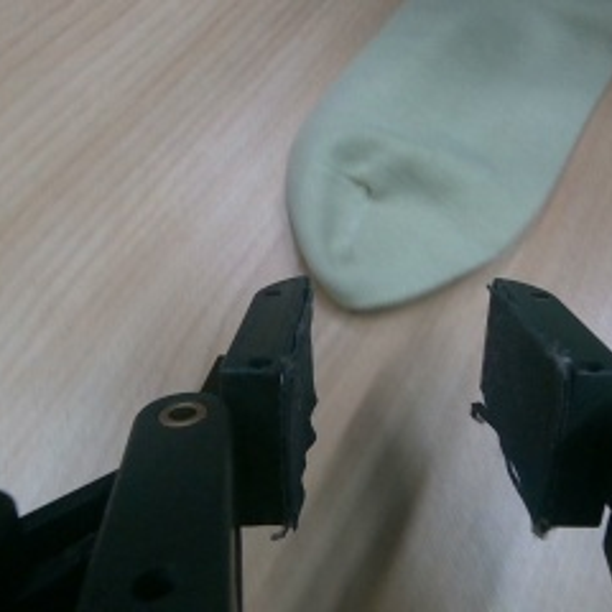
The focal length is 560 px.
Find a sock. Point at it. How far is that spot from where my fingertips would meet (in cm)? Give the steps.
Where the fingertips would meet: pixel (396, 343), depth ≈ 11.4 cm
Sock: pixel (447, 154), depth ≈ 15.9 cm
Forward = object depth − fingertip depth = 15.9 − 11.4 = 4.5 cm
Right of the fingertips ≈ 1.9 cm
Down from the fingertips ≈ -5.1 cm
Straight-line distance = √(forward² + right² + down²) = √(4.5² + 1.9² + (-5.1)²) = 7.1 cm
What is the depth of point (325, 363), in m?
0.14
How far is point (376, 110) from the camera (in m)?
0.17
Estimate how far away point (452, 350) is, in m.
0.14
